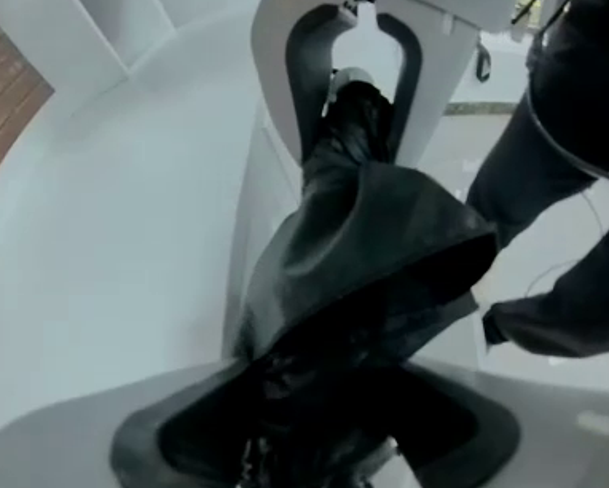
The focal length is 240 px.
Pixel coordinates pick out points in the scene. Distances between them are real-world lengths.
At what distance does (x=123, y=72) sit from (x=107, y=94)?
2.33 inches

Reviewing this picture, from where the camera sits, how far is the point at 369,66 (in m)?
0.896

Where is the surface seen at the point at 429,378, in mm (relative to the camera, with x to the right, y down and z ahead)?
(47, 51, 77)

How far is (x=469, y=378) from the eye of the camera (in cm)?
7.1

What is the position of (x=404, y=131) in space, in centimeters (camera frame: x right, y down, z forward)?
(5.4, -6.1, 11.8)

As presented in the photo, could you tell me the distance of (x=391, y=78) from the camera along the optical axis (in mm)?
943

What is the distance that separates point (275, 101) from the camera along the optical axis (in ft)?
0.423

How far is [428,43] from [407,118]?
39 millimetres

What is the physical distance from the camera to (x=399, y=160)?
131 mm

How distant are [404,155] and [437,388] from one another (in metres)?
0.119

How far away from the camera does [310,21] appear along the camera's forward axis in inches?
3.67

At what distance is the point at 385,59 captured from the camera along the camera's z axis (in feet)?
2.849

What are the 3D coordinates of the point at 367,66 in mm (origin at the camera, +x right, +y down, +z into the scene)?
(278, -788, 901)

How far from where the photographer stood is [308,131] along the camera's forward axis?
0.447 ft

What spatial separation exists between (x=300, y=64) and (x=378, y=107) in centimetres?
5.4

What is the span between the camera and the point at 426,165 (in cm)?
104.9

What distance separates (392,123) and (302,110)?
5.3 cm
